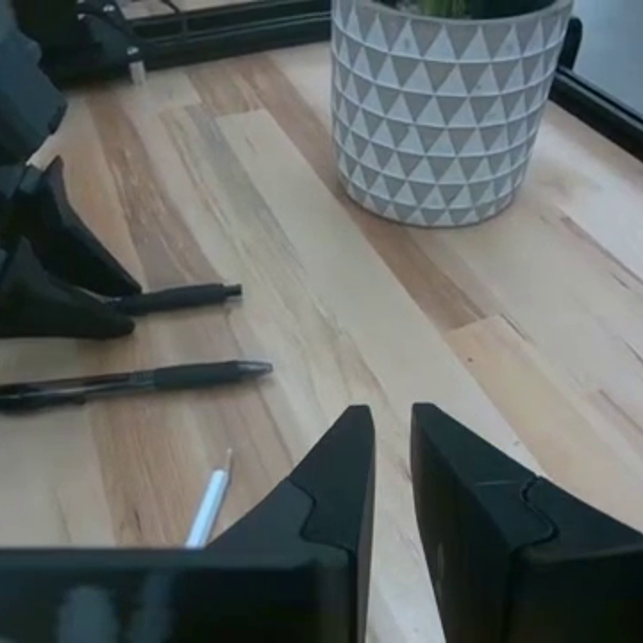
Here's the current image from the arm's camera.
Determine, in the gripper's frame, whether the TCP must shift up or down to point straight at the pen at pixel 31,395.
You'd move down.
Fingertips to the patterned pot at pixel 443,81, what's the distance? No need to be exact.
Looks like 24 centimeters.
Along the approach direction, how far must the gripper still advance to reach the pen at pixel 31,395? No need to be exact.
About 14 centimeters along the axis.
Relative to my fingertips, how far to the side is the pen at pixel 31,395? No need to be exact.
Close to 15 centimeters to the left.
